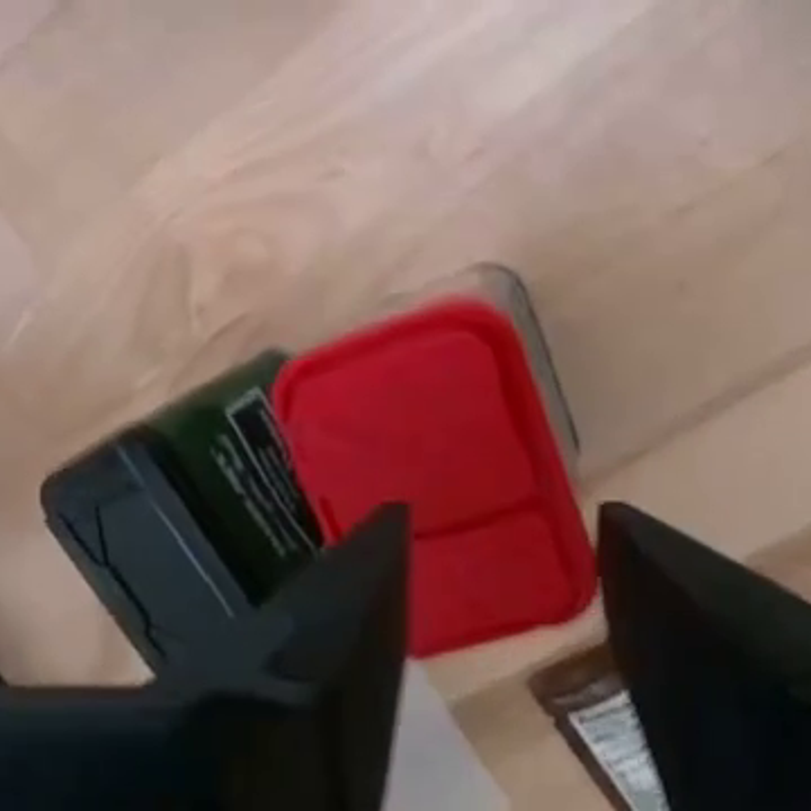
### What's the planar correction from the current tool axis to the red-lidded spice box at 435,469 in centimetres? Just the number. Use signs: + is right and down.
-0.9, -0.1

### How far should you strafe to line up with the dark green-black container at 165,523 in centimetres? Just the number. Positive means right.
-6.2

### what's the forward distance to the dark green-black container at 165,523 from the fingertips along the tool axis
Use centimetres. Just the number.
3.1

